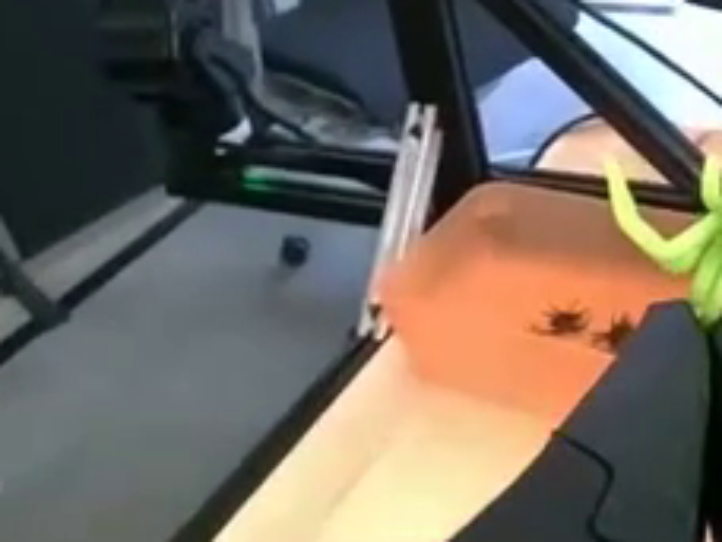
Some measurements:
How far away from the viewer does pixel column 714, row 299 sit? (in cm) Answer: Estimated at 10.3 cm.
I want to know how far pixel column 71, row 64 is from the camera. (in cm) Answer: I'd say 244.0 cm.
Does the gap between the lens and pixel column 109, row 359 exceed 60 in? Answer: yes
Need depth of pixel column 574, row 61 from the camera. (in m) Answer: Roughly 0.590 m from the viewpoint.
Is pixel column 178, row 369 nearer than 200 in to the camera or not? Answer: yes
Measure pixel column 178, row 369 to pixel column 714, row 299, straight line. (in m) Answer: roughly 2.063 m
